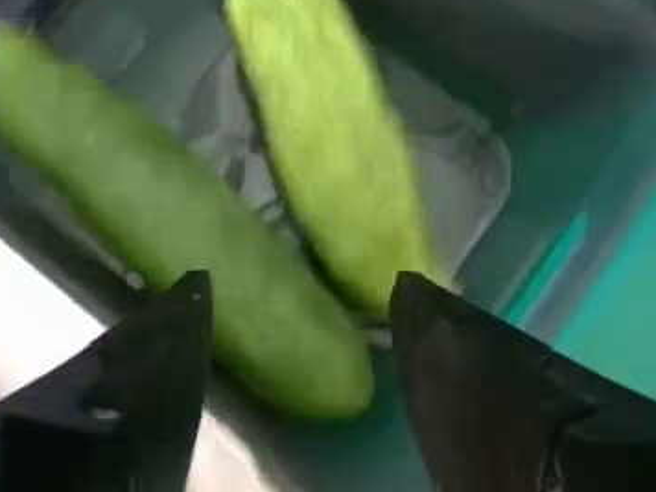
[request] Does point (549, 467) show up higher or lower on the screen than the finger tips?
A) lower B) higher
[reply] A)
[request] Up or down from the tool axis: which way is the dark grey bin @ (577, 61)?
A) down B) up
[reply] B)
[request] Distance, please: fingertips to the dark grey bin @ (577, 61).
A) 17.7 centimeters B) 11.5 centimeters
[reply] B)
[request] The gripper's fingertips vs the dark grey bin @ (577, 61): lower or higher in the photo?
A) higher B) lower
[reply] B)
